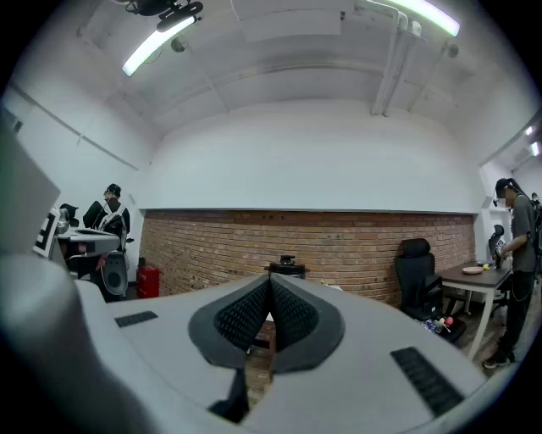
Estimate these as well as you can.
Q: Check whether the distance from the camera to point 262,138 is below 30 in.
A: no
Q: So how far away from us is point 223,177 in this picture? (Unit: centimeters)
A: It's 137.7 cm away.
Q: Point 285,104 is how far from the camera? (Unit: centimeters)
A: About 150.9 cm.
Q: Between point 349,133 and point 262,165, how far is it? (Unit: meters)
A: ~1.063 m
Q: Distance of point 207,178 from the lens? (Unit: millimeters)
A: 1431 mm or so.
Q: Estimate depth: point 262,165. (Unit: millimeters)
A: I'd estimate 1303 mm.
